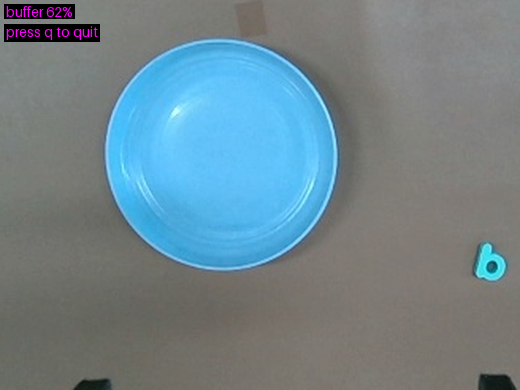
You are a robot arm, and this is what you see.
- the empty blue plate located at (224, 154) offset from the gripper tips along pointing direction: 38 centimetres
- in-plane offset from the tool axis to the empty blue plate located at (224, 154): left by 9 centimetres, up by 3 centimetres
